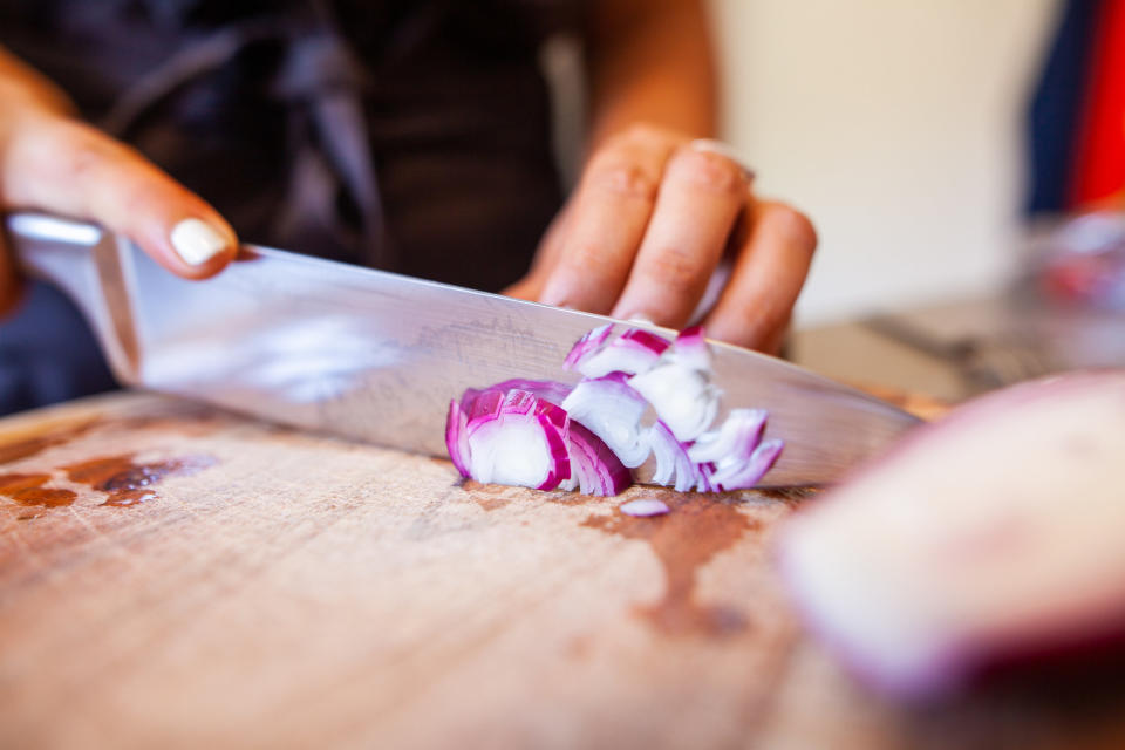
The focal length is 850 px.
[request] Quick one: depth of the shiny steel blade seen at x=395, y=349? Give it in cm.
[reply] 18.8
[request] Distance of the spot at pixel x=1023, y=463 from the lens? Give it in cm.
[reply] 12.4
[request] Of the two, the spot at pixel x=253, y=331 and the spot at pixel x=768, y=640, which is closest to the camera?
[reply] spot at pixel x=768, y=640
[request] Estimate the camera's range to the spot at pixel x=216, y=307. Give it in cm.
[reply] 20.6
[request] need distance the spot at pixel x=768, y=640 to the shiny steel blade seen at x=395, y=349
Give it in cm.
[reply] 10.3
